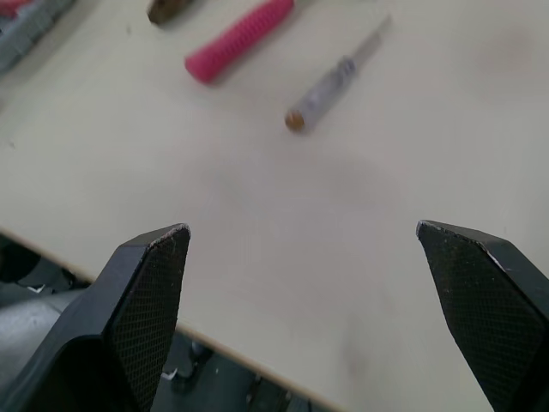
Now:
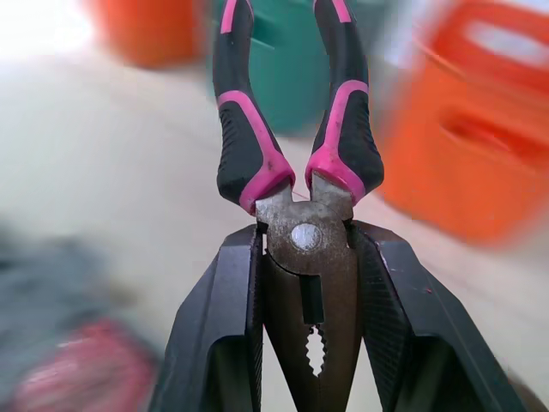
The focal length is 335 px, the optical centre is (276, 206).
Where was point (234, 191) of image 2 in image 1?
moved
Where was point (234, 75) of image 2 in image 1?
moved
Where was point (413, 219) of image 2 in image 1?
out of view
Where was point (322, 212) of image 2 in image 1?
moved
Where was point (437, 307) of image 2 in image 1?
on the gripper
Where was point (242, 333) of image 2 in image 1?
on the gripper
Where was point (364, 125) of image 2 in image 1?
on the gripper
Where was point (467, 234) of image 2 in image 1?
out of view
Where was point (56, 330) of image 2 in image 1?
out of view
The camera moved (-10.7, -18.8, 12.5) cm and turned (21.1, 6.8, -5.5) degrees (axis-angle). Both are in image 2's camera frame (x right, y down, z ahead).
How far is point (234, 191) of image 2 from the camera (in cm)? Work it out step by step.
In image 1: it moved, so can't triangulate
Estimated depth: about 9.0 cm
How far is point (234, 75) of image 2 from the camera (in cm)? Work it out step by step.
In image 1: it moved, so can't triangulate
Estimated depth: about 10.4 cm
